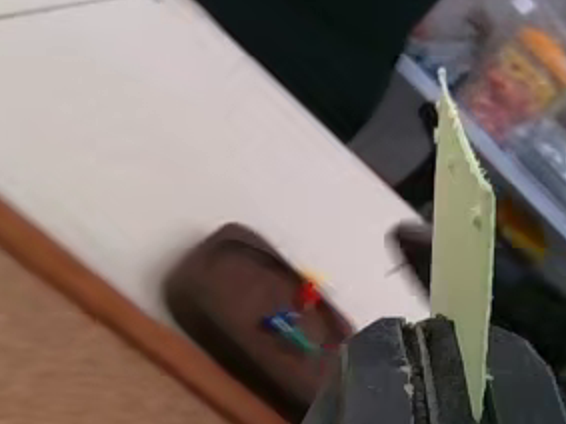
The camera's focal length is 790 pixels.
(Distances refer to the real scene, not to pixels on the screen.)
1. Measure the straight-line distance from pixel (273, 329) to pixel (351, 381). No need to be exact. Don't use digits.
Twenty-six centimetres.
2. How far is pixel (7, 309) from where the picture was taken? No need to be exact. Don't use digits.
Twenty-four centimetres.
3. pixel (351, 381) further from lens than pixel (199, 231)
No.
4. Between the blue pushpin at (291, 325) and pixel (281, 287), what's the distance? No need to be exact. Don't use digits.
Three centimetres.
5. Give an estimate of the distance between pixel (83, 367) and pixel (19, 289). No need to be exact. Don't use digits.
Three centimetres.
